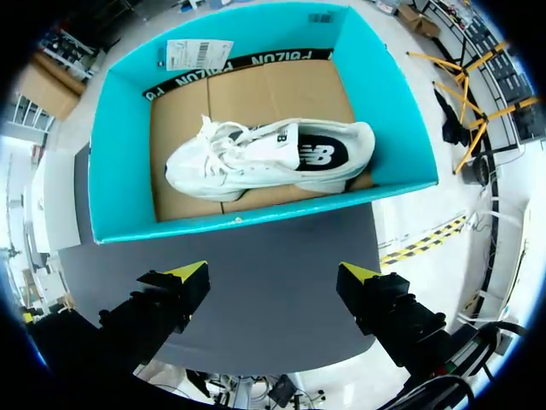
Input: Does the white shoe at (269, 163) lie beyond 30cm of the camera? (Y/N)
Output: N.
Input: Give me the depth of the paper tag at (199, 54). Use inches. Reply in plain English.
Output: The paper tag at (199, 54) is at a depth of 8.2in.
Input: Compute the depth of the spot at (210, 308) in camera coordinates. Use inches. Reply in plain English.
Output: Relative to the camera, the spot at (210, 308) sits at a depth of 11.4in.
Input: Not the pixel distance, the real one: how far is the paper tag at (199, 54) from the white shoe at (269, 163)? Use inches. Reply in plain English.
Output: The paper tag at (199, 54) and the white shoe at (269, 163) are 9.7in apart.
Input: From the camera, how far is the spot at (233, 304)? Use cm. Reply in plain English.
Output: From the lens, the spot at (233, 304) is about 28.9cm away.
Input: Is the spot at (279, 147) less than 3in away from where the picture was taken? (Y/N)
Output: N.
